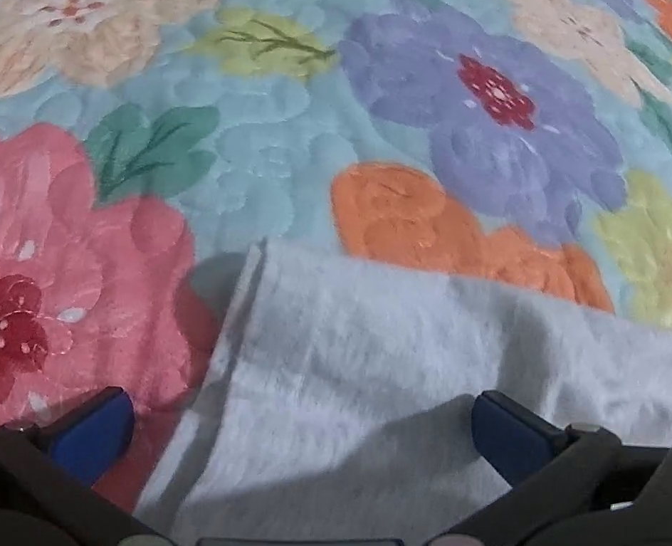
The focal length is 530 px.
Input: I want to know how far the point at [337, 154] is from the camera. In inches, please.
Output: It's about 7.7in away.
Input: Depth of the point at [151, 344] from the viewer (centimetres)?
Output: That's 14.6cm.
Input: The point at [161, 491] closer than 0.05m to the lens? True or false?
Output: False.
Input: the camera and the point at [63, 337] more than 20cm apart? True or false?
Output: False.
